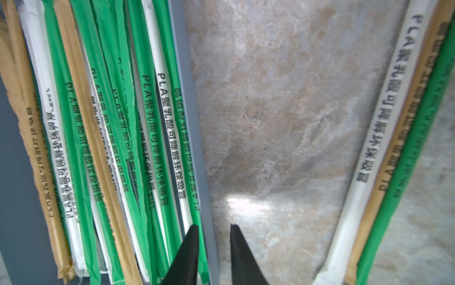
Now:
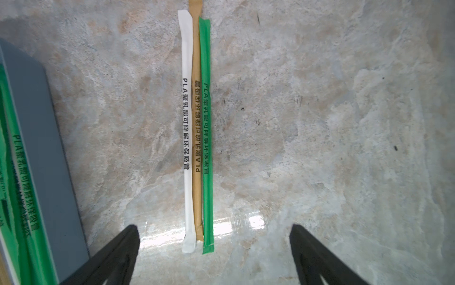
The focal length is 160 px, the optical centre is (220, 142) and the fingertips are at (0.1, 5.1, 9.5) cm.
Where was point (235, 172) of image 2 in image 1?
[443, 205]
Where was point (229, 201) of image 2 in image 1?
[411, 245]
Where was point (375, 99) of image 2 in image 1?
out of view
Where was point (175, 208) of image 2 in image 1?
[316, 227]
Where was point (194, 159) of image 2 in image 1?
[383, 169]
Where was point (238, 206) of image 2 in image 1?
[427, 256]
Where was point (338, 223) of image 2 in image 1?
out of view
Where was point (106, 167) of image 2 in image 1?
[229, 147]
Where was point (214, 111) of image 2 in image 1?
[448, 92]
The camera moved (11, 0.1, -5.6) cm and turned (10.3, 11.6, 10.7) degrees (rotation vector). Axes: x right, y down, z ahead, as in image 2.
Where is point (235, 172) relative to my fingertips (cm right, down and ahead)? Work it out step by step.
Same point in image 1: (443, 205)
Lens distortion: small
With the camera's turn undone = (443, 205) rotated by (-10.3, -11.6, -10.7) degrees = (385, 188)
Shift in x = 385 - 235 = 150 px
Pixels from centre = 385 - 220 = 165 px
Depth = (focal length · move right - pixels from centre · move ahead) / shift = (160 · 11 - 165 · (-5.6)) / 150 = (1760 - (-924)) / 150 = 2684 / 150 = 17.9 cm
Right of the camera ≈ 1.6 cm
Down from the camera ≈ 3.1 cm
Offset = (right, down, depth) - fingertips = (1.6, 3.1, 17.9) - (0.1, 5.1, 9.5) = (1.5, -2.0, 8.4) cm
Would the fingertips close on that exact spot? no
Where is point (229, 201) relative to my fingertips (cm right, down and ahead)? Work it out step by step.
Same point in image 1: (411, 245)
Lens distortion: small
With the camera's turn undone = (411, 245) rotated by (-10.3, -11.6, -10.7) degrees = (377, 231)
Shift in x = 377 - 229 = 148 px
Pixels from centre = 377 - 220 = 157 px
Depth = (focal length · move right - pixels from centre · move ahead) / shift = (160 · 11 - 157 · (-5.6)) / 148 = (1760 - (-879.2)) / 148 = 2639.2 / 148 = 17.8 cm
Right of the camera ≈ 0.9 cm
Down from the camera ≈ 6.2 cm
Offset = (right, down, depth) - fingertips = (0.9, 6.2, 17.8) - (0.1, 5.1, 9.5) = (0.8, 1.1, 8.3) cm
Would the fingertips close on that exact spot? no
